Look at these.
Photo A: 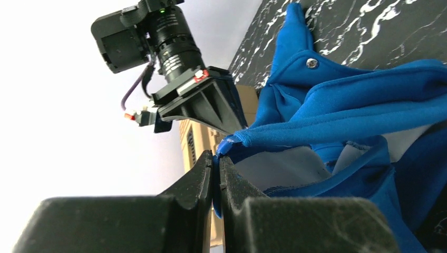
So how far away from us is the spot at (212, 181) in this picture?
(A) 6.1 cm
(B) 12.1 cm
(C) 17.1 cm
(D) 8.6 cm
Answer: (B)
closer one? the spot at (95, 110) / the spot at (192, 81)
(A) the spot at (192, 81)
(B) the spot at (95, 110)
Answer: (A)
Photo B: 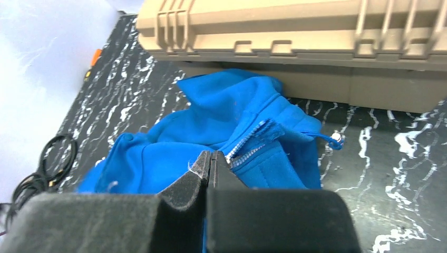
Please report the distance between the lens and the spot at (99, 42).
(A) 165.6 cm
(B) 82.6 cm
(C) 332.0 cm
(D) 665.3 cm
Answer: (B)
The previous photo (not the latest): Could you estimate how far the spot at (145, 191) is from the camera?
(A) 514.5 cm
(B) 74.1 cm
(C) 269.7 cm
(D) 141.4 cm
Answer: (B)
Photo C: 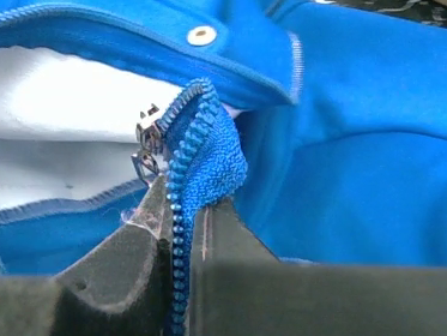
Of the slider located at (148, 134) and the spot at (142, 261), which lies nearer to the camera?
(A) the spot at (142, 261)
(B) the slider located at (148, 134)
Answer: (A)
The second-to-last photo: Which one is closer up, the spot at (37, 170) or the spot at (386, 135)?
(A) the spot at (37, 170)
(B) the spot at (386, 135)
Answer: (B)
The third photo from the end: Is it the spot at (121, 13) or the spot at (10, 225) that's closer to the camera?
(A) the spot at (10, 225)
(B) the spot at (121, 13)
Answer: (B)
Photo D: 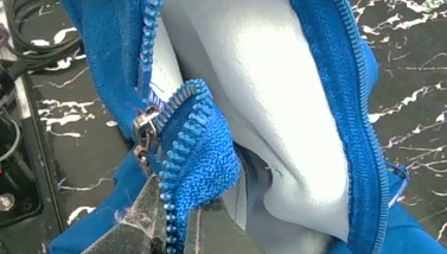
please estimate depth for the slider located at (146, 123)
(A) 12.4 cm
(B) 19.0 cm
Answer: (A)
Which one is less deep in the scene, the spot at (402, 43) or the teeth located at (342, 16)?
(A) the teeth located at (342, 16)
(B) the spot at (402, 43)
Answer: (A)
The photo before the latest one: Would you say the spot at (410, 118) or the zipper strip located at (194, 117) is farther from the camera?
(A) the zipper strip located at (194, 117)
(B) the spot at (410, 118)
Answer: (B)
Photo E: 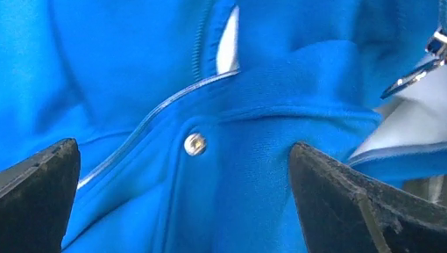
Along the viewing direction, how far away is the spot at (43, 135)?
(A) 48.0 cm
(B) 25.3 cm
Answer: (B)
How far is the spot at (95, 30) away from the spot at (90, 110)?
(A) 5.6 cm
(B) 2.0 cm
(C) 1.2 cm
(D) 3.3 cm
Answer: (A)
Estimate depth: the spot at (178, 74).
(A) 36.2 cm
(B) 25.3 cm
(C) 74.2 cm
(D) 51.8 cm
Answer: (B)
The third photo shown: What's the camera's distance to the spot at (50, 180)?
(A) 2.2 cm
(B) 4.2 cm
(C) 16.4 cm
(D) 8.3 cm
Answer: (C)
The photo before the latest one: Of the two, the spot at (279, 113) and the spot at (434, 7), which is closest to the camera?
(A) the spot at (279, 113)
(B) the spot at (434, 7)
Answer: (A)
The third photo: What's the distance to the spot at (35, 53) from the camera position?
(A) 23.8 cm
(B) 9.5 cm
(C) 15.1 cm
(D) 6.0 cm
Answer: (C)
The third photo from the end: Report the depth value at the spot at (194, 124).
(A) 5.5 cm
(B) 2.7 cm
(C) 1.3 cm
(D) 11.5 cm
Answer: (D)
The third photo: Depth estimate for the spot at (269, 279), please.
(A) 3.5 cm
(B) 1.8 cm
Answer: (A)
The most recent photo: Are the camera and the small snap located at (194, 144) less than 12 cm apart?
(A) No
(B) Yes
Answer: (A)
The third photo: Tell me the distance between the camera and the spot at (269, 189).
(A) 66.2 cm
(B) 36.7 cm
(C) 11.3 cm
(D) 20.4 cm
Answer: (B)
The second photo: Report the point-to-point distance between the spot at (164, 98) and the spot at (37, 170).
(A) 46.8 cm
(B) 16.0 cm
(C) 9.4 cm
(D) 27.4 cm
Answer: (A)
